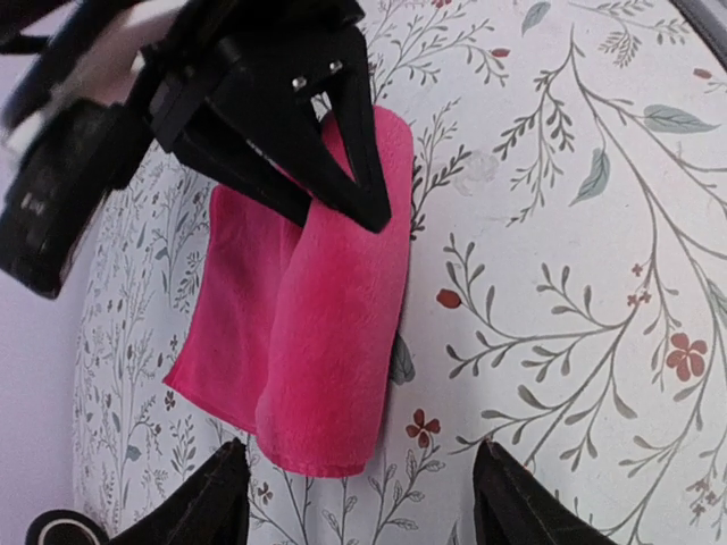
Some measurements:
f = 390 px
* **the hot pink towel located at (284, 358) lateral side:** Left
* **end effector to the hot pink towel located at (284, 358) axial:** 41 millimetres
